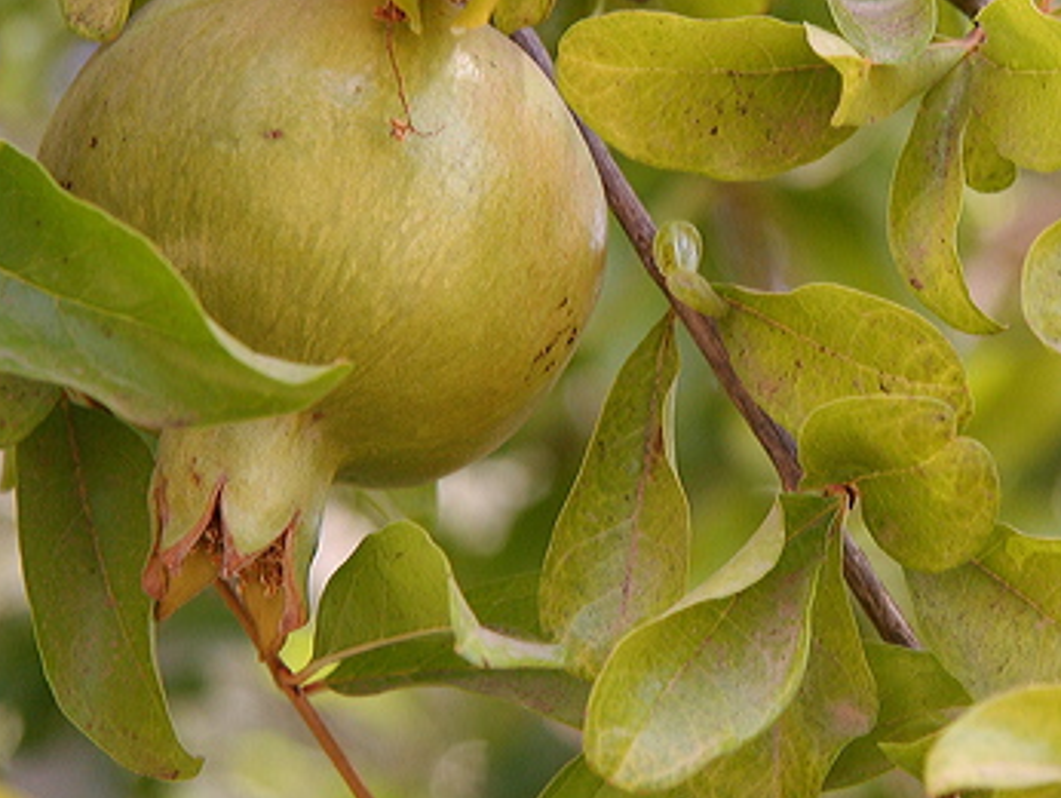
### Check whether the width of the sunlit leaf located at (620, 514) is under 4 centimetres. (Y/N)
Y.

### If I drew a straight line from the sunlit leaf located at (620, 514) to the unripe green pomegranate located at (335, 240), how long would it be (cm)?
5.5 centimetres.

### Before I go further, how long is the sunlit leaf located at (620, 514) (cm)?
4.7 centimetres.

